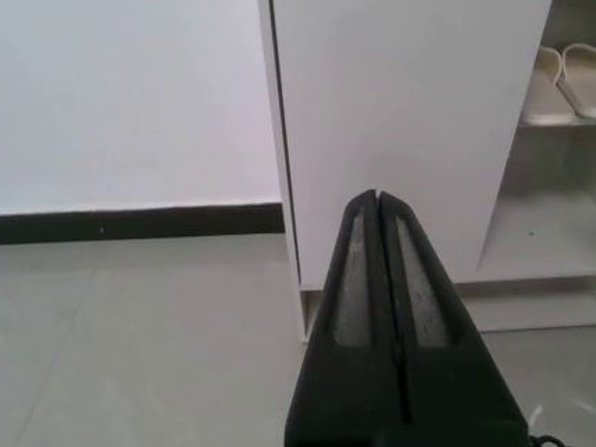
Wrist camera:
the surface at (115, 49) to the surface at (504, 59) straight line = 19.0 inches.
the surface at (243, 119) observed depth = 26.3 inches.
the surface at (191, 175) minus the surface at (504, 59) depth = 13.9 inches.
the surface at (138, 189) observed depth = 29.2 inches.
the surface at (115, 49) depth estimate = 24.0 inches.
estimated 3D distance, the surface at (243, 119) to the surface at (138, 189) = 8.3 inches.
